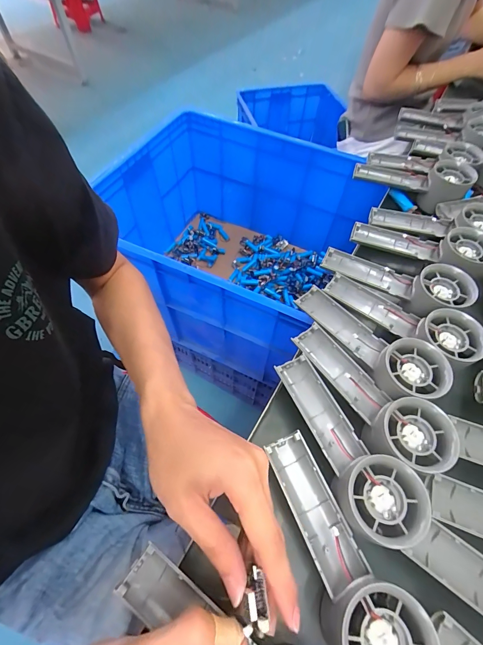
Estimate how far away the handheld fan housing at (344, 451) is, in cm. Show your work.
Edges: (303, 355), (400, 549)
Actual size ≈ 18.4 cm
Size in the image = √((400 − 303)² + (549 − 355)²) = 217 px
Focal length ≈ 310 px
Depth = focal length × actual size / size in the image = 310 × 18.4 / 217 = 26.3 cm
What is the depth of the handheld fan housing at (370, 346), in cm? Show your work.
Edges: (297, 303), (453, 381)
Actual size ≈ 17.6 cm
Size in the image = √((453 − 297)² + (381 − 303)²) = 174 px
Depth = focal length × actual size / size in the image = 310 × 17.6 / 174 = 31.4 cm
